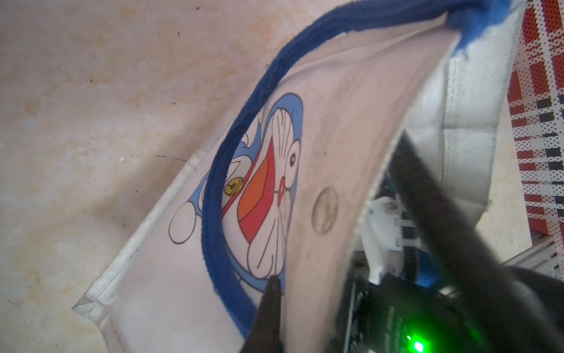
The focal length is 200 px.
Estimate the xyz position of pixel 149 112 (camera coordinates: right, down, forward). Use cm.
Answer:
(-18.9, -8.2, 28.0)

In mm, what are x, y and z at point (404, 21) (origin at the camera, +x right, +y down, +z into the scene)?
(46, -54, 74)

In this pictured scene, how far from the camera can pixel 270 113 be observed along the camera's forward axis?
0.16m

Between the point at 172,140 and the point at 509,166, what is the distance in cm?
73.5

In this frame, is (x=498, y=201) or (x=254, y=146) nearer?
(x=254, y=146)

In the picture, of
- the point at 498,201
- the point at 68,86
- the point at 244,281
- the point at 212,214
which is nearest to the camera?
the point at 244,281

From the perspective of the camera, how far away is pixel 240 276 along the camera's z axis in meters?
0.12

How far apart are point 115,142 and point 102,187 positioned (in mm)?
59

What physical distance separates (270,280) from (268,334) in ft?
0.07

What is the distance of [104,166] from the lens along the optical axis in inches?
10.48

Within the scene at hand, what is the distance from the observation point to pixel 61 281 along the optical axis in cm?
25.4

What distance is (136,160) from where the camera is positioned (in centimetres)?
27.6

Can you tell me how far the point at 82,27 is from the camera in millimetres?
261

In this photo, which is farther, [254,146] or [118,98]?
[118,98]

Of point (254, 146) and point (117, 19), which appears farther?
point (117, 19)

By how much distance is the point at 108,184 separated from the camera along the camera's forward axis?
0.877ft

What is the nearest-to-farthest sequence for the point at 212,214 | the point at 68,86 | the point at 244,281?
the point at 244,281
the point at 212,214
the point at 68,86

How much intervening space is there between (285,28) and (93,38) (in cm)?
27.4

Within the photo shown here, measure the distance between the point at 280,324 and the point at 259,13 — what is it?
39.0cm

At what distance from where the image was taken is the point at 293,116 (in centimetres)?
12.6

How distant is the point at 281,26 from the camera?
1.085ft

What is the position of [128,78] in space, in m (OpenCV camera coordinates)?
(-0.215, -0.125, 0.274)

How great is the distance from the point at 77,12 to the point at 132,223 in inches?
10.67
